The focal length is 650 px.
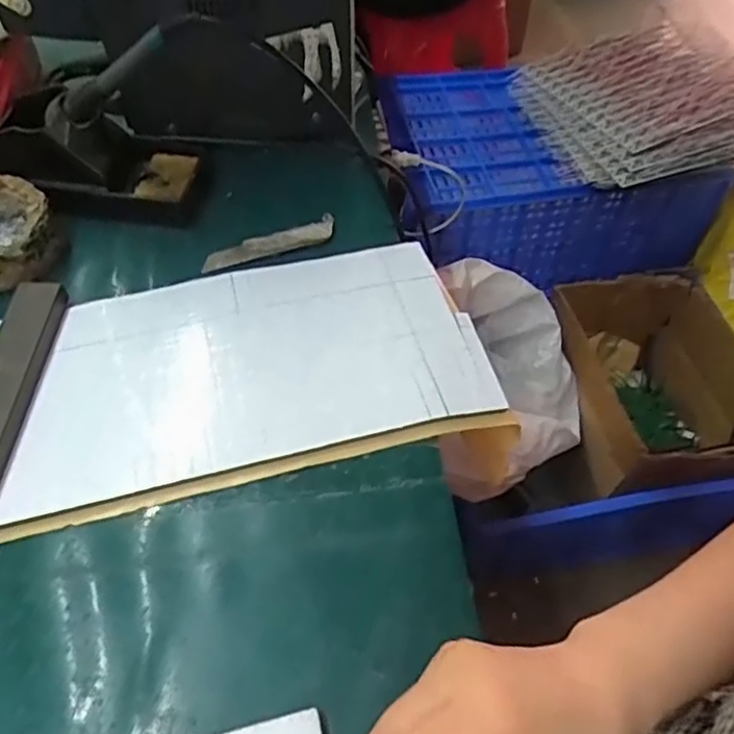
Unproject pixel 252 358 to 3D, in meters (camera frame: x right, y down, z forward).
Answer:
(-0.074, -0.005, 0.418)

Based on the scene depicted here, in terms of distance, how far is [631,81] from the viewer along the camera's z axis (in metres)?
1.07

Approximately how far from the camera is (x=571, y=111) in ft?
3.41

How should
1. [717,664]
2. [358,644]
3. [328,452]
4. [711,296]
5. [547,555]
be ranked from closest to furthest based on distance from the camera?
[717,664] < [358,644] < [328,452] < [547,555] < [711,296]

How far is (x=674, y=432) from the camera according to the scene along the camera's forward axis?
1.14 metres

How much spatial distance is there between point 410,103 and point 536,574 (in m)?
0.81

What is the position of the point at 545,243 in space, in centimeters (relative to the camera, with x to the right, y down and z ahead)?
(30.4, -21.2, 109.7)

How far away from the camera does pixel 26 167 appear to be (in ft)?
1.55

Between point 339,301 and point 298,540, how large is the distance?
6.69 inches

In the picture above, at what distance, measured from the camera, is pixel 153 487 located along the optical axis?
37.2cm

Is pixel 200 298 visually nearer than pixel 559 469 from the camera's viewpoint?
Yes

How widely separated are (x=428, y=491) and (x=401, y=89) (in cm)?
93.1

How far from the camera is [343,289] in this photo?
0.46m

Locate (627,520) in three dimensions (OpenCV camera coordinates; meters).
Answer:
(0.364, 0.214, 0.901)

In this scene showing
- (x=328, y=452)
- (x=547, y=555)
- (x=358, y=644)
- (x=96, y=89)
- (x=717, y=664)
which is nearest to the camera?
(x=717, y=664)

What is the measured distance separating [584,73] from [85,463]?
105.0cm

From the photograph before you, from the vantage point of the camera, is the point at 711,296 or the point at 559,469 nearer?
the point at 559,469

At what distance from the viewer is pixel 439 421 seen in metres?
0.40

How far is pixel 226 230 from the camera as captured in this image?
502 millimetres

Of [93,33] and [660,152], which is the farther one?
[660,152]

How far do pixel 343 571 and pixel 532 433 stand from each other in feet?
1.83

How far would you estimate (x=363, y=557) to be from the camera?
35.1 cm

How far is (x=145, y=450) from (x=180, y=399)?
38 millimetres
